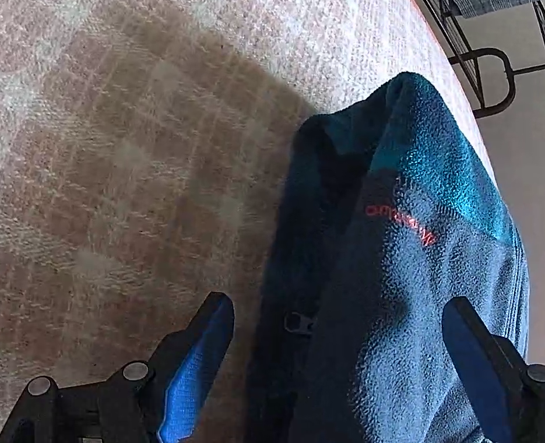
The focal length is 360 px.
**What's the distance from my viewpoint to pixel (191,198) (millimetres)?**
138

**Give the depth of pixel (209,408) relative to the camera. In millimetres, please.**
131

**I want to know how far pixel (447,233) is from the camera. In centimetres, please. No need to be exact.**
14

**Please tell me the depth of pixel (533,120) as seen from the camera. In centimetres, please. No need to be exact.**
122

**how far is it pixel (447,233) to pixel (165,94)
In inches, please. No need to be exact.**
5

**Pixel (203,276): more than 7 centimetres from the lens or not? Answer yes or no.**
yes

